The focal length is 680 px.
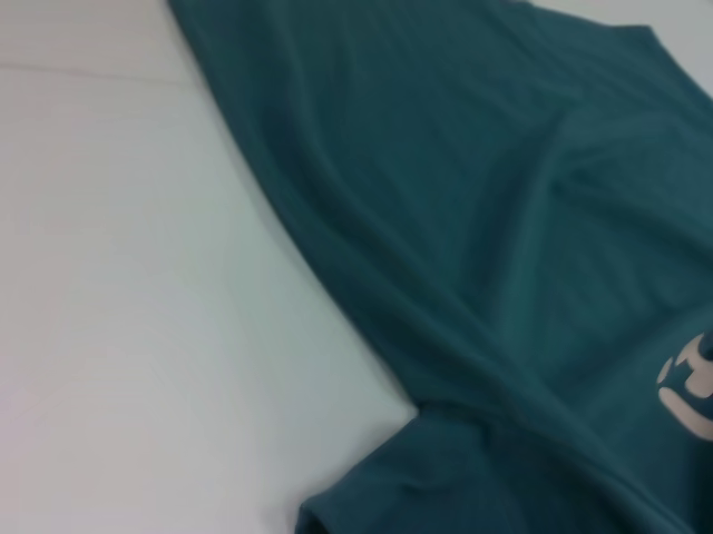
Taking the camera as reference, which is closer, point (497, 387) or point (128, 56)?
point (497, 387)

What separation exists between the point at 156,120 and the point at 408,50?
0.227 metres

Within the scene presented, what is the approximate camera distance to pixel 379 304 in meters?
0.300

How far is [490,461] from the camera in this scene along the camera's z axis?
0.859 feet

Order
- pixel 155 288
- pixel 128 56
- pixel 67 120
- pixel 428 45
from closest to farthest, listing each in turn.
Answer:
pixel 155 288 < pixel 67 120 < pixel 128 56 < pixel 428 45

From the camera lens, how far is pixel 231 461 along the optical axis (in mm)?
226

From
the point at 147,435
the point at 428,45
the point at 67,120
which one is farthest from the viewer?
the point at 428,45

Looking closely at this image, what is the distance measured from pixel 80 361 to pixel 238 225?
9.9 centimetres

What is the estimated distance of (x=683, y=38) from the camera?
2.587ft

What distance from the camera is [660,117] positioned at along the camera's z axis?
57.5 cm

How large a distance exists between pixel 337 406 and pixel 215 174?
136 millimetres

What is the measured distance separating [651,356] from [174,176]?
0.242 metres

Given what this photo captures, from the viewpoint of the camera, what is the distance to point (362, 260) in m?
0.316

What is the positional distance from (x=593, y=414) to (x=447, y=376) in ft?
0.209

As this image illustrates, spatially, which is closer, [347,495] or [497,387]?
[347,495]

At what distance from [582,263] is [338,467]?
0.205m

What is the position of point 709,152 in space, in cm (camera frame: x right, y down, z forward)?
(29.0, -9.6, 55.4)

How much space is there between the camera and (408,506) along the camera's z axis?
23.7 centimetres

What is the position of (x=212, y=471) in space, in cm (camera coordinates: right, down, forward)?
(-4.5, 6.5, 22.2)

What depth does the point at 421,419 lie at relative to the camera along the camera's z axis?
0.868 ft

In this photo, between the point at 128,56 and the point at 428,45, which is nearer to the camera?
the point at 128,56

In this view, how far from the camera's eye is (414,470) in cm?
24.7

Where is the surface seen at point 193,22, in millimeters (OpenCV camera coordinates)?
(-97, -154, 423)
